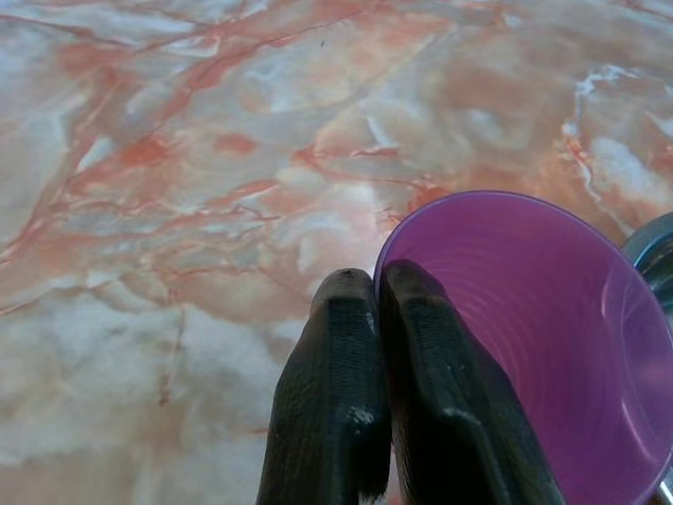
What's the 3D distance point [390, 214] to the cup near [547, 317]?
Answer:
12.3 cm
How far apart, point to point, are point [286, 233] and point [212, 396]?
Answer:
8.8 cm
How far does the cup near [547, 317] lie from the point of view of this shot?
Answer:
12.3 cm
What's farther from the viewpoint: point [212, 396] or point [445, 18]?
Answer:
point [445, 18]
